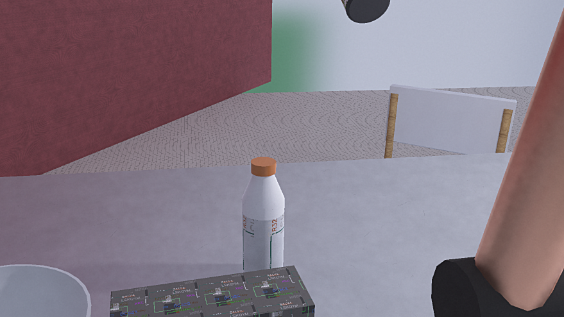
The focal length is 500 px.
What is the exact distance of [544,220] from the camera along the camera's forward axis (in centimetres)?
37.1

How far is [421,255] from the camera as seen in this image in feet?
2.315

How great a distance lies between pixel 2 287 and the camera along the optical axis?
0.552 m

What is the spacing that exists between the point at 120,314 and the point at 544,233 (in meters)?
0.378

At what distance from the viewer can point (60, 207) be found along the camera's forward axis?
816 millimetres

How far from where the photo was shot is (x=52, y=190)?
87.2 cm

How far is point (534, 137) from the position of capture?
0.356 meters

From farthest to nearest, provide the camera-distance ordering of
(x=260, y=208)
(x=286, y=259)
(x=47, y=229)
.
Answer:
(x=47, y=229) > (x=286, y=259) > (x=260, y=208)

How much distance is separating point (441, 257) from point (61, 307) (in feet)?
1.600

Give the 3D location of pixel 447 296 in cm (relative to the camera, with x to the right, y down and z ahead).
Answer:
(15.2, 12.7, 46.3)

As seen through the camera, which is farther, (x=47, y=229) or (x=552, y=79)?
(x=47, y=229)

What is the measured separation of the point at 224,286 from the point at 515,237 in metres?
0.287

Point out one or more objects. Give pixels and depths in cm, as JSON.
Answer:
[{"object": "bottle", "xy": [262, 218], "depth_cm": 59.3}]

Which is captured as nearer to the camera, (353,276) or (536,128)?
(536,128)

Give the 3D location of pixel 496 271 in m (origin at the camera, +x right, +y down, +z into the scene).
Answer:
(0.176, 0.093, 0.415)

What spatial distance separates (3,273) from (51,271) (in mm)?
53

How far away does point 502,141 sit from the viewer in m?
1.681

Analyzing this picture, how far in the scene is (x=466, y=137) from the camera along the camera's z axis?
68.68 inches
